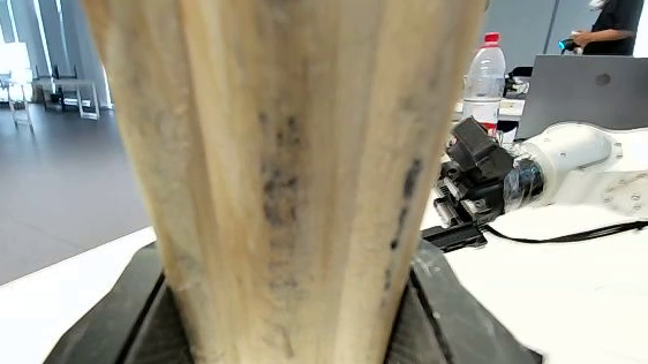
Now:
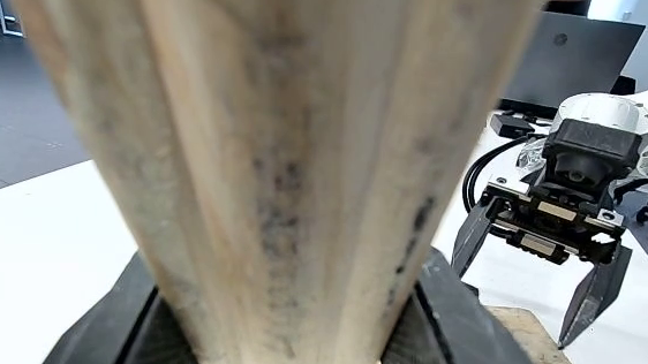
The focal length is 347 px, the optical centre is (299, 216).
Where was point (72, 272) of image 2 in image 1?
hidden
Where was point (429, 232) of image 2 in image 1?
moved
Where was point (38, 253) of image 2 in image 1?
hidden
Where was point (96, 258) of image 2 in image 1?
hidden
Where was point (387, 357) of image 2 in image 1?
on the gripper
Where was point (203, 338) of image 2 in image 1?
on the gripper
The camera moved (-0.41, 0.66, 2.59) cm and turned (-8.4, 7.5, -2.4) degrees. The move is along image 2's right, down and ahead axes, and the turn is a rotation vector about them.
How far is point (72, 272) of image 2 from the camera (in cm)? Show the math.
Match in image 1: hidden, so can't triangulate
Depth by eye ≈ 27.3 cm
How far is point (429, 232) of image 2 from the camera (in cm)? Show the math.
Match in image 1: it moved, so can't triangulate
Depth by eye ≈ 5.3 cm
